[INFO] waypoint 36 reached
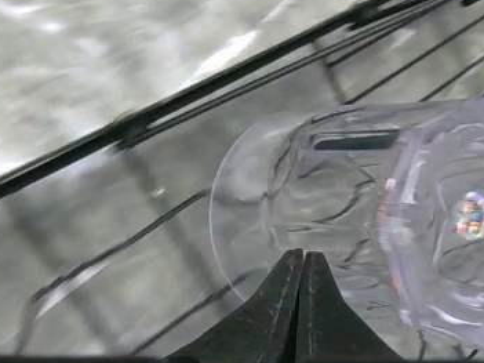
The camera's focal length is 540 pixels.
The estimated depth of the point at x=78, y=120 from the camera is 20.6cm.
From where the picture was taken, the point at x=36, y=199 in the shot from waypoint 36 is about 19.8cm away.
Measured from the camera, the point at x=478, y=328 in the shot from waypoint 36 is 15.5cm away.
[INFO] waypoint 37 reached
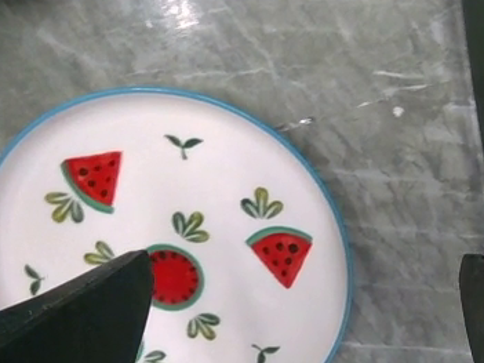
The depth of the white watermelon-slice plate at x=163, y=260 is 31.3cm.
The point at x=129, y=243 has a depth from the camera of 31.4cm.
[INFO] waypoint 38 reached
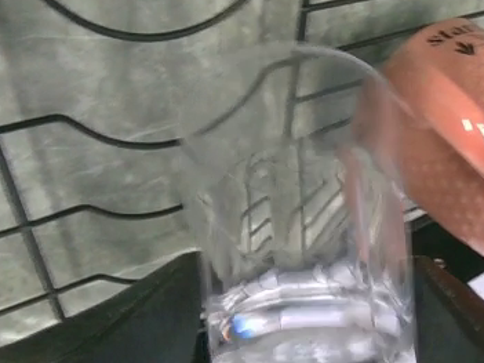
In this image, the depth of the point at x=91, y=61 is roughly 16.7cm.
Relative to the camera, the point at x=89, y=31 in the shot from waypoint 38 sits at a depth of 16.1cm.
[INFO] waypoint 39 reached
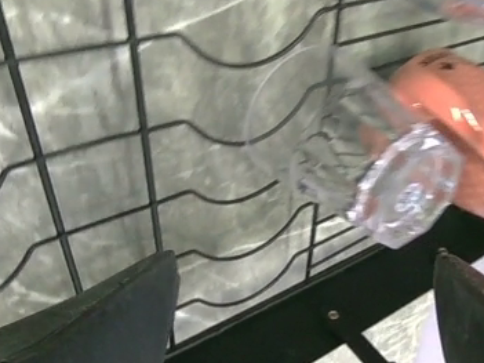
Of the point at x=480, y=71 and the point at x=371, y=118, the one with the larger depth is the point at x=480, y=71.
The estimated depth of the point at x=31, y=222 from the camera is 23.4cm.
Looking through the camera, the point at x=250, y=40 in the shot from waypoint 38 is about 18.9cm away.
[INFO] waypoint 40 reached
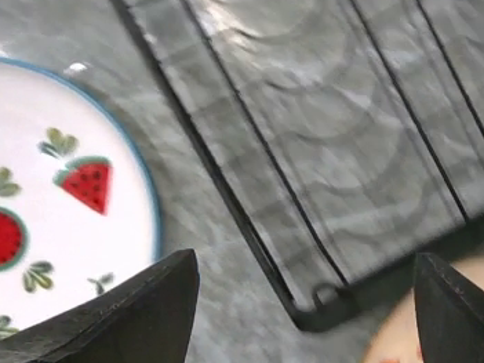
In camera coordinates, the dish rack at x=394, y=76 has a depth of 35.4cm.
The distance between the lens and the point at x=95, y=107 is 34.1cm.
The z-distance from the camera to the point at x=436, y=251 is 35.5cm.
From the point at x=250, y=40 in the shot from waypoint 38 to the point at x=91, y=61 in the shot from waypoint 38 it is 5.3cm.
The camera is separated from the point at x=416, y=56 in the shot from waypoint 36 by 27.8cm.
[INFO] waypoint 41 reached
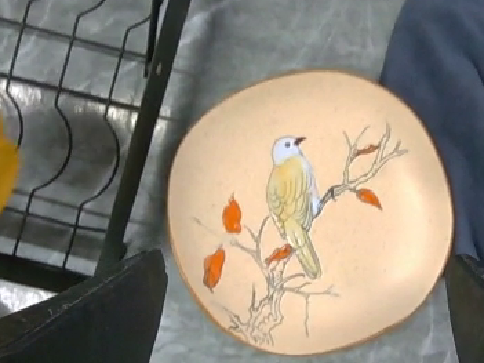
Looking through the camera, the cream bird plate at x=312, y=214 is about 39.5cm away.
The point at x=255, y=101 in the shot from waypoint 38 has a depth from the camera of 13.1cm.
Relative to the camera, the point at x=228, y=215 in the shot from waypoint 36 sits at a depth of 22.6cm.
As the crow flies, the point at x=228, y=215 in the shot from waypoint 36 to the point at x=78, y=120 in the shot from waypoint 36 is 6.7cm.
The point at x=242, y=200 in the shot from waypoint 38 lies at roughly 12.4cm from the camera.
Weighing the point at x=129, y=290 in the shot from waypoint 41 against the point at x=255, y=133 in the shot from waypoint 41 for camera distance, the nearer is the point at x=129, y=290 in the shot from waypoint 41.
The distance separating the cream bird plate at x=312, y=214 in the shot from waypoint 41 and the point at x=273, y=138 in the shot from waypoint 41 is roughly 6.2cm.
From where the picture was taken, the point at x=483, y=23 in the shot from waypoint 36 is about 30.2cm away.
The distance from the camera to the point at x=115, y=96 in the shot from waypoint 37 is 28.2cm.
